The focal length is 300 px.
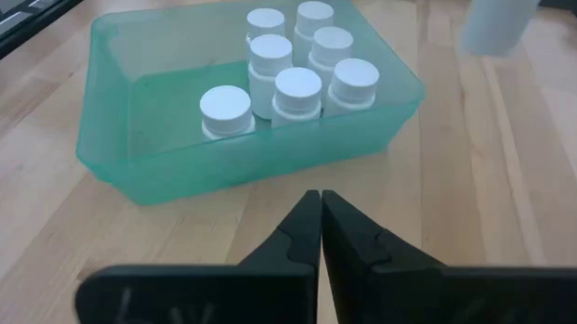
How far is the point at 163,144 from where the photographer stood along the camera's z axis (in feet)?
0.91

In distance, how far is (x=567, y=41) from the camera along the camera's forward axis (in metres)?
0.42

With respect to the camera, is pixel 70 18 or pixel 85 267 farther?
pixel 70 18

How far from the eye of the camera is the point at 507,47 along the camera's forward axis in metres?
0.22

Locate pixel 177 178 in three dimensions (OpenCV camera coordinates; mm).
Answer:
(-80, 12, 220)

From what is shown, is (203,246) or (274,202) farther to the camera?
(274,202)

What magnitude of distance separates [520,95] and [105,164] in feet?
1.38

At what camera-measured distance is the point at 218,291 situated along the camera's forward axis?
35 mm

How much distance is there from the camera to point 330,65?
0.27 meters

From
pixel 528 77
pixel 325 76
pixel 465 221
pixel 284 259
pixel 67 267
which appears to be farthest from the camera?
pixel 528 77

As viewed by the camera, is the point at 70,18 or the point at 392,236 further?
the point at 70,18

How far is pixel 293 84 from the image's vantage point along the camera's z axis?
9.05 inches

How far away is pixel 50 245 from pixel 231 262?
0.13 m

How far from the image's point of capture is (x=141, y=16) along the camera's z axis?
0.952 ft

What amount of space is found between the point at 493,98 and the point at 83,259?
0.42 metres

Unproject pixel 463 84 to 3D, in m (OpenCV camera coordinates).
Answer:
(0.204, -0.090, 0.352)

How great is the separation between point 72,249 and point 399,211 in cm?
25.0

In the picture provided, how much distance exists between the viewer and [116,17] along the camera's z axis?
28.4 centimetres

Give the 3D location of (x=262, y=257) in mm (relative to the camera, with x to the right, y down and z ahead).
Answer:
(-5, 20, 63)

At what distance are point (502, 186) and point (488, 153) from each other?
0.121 feet

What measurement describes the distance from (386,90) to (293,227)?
0.23 meters

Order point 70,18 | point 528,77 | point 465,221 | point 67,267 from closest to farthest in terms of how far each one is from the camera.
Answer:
point 67,267 → point 465,221 → point 528,77 → point 70,18

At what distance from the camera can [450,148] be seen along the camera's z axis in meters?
0.29
